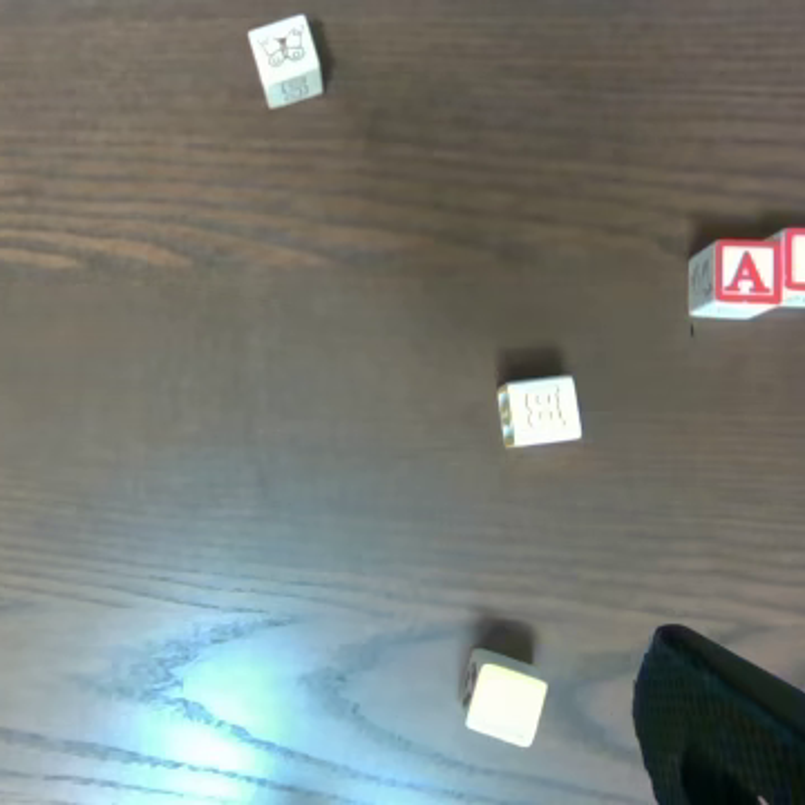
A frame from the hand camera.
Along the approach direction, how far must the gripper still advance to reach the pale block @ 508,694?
0.164 meters
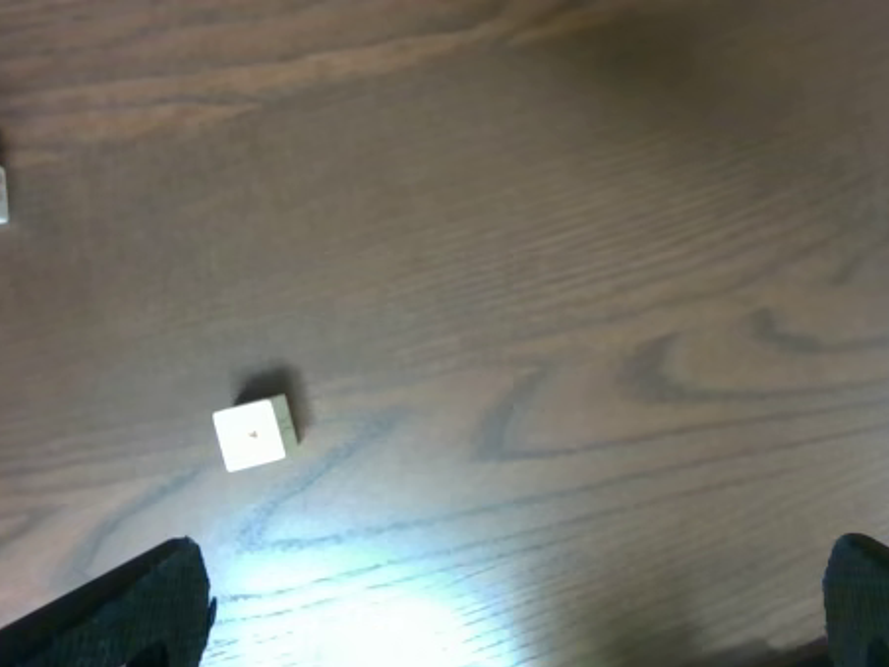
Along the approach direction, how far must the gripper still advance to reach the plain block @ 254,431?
0.200 meters
